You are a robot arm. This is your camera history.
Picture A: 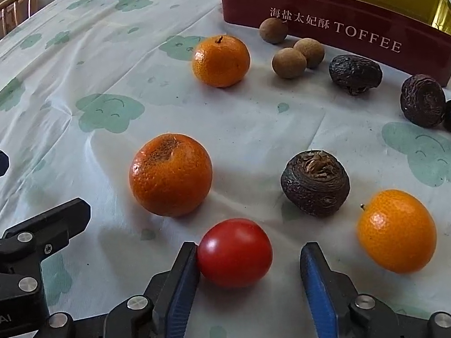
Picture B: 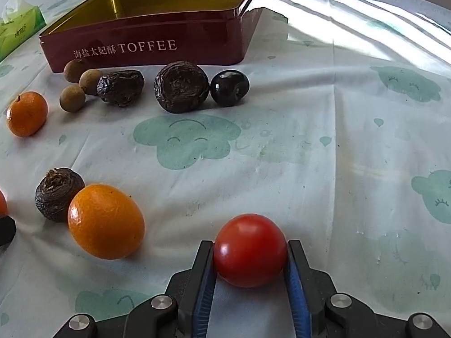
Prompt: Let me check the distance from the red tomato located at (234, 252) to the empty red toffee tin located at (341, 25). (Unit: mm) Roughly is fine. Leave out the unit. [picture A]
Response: 206

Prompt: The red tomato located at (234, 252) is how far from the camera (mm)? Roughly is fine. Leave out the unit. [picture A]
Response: 102

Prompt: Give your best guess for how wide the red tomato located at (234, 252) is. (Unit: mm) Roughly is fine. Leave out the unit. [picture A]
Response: 31

